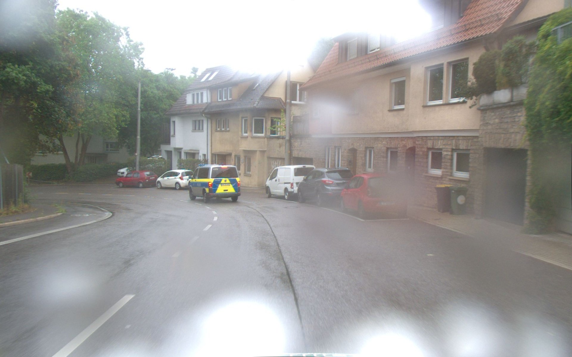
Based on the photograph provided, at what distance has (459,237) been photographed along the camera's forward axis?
11319 mm

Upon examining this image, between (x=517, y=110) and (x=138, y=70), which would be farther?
(x=138, y=70)

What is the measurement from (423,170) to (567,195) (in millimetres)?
8347

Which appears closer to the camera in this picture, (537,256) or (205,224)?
(537,256)

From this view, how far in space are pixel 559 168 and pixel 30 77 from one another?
2050 cm

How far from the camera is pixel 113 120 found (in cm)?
4684

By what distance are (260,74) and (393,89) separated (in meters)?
19.3

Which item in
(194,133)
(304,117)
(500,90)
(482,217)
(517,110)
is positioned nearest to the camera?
(517,110)

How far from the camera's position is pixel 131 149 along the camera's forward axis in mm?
54149

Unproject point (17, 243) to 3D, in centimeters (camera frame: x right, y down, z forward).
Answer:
(-601, 143, 1058)

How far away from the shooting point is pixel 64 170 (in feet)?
165

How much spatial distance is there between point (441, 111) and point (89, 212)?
1546 centimetres

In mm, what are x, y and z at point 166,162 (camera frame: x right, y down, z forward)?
(-11572, -1179, 44806)

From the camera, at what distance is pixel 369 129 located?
24.2 metres

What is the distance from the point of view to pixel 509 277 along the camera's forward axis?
7.20 m

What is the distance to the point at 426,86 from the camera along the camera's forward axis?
18903 mm

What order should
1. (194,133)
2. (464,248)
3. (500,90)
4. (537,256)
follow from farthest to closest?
(194,133) > (500,90) > (464,248) > (537,256)

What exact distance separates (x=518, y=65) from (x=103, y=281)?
1105cm

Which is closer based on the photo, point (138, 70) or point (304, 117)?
point (304, 117)

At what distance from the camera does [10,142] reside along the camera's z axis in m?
22.7

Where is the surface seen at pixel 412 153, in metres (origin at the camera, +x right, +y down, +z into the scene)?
(5.41, -0.92, 21.31)

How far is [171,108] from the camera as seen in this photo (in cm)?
4954

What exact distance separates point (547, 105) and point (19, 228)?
1425cm
